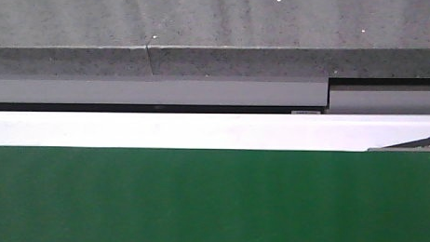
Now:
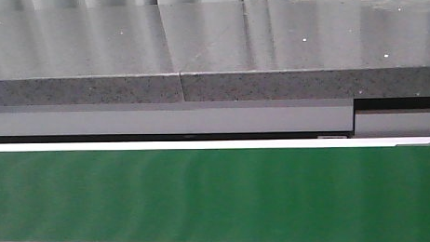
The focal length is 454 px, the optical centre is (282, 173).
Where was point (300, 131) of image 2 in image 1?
[273, 106]
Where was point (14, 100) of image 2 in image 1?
out of view
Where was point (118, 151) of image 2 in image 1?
[87, 147]
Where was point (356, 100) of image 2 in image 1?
[331, 78]
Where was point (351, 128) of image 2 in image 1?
[325, 104]
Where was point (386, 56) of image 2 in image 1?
[363, 31]
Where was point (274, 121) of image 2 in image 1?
[247, 95]
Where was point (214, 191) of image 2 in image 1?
[189, 203]
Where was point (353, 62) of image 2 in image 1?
[329, 39]
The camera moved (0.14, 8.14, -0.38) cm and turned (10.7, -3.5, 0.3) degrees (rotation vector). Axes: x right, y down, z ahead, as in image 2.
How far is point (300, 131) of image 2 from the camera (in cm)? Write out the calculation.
Same point in image 1: (273, 106)
Lens distortion: small
Without the rotation = (273, 106) rotated by (-10.7, 3.5, -0.3) degrees = (301, 191)
Parallax in y = 191 - 131 = 60 px
Pixels from centre = 191 - 173 = 18 px
Depth = (focal length × move down - pixels from centre × move ahead) / parallax = (454 × 8.14 - 18 × (-0.38)) / 60 = (3695.56 - (-6.84)) / 60 = 3702.4 / 60 = 61.7 cm
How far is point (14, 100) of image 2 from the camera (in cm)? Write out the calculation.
Same point in image 1: out of view, so can't triangulate
Depth ≈ 62.2 cm
